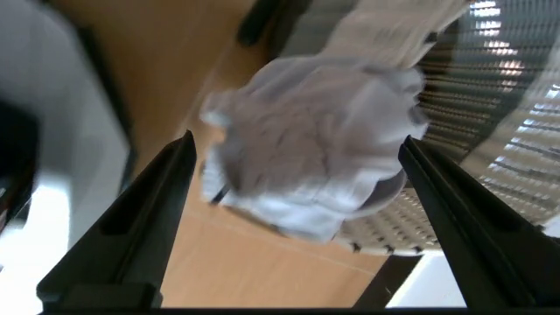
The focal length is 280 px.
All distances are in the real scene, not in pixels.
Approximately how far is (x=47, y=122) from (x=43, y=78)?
2.09 inches

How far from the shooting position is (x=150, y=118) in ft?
1.712

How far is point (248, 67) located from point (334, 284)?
697mm

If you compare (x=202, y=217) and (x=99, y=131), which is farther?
(x=202, y=217)

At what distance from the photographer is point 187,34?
0.486 meters

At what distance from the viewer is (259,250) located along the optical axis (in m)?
0.729

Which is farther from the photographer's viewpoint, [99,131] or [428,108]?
[428,108]

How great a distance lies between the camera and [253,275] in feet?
2.444

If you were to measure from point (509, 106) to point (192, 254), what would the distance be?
672 millimetres

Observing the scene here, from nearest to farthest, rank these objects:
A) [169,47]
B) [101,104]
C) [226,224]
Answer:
[101,104], [169,47], [226,224]

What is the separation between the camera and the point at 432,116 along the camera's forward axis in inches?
21.37

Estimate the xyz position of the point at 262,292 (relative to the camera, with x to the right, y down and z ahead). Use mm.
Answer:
(-44, 365, 774)

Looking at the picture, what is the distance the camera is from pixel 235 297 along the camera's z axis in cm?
75.0

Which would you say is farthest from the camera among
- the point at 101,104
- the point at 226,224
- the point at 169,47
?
the point at 226,224

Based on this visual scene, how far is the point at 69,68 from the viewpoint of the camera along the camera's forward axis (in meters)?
0.293

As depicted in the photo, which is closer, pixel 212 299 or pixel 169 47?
pixel 169 47

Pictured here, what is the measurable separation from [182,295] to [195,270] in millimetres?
77

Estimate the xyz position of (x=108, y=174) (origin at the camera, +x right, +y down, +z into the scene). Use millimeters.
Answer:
(-215, 20, 357)

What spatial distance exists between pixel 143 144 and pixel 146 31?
201 mm

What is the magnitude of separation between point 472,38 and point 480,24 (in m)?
0.023

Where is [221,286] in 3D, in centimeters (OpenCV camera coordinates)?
(-14.5, 32.4, 72.0)

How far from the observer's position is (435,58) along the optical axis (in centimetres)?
54.7

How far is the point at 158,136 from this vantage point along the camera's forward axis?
1.775 ft
